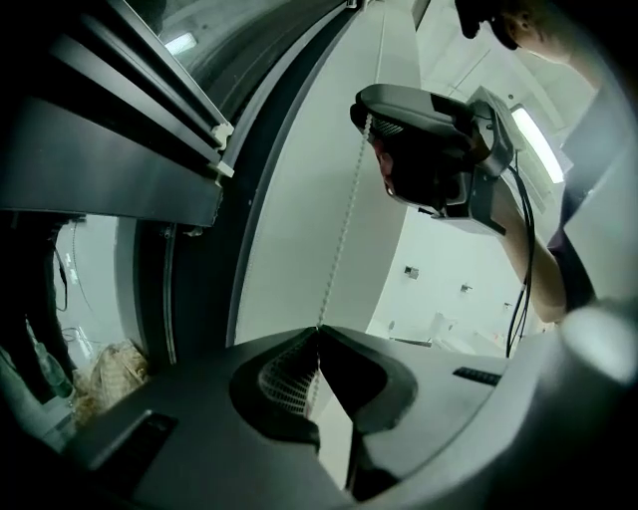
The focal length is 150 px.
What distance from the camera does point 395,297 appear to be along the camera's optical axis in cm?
191.5

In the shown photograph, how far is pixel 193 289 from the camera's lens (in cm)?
21.0

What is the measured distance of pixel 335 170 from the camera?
0.228m

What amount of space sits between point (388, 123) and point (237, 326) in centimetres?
36.5

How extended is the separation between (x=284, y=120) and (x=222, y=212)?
0.175 metres

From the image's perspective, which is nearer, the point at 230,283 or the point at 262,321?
the point at 230,283

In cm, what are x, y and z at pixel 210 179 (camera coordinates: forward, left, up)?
(16.7, 14.8, 10.2)

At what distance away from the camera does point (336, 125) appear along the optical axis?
0.221m

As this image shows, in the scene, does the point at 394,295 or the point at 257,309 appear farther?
the point at 394,295

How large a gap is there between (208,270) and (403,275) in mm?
2174

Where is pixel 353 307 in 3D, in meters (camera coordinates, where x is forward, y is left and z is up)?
(0.242, -0.057, -0.089)

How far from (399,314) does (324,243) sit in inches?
86.77

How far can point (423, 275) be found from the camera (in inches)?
74.67

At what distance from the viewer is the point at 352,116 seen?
109mm

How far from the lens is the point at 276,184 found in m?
0.232

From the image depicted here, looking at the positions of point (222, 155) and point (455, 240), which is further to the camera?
point (455, 240)

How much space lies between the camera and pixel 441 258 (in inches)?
74.16

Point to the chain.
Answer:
(343, 230)
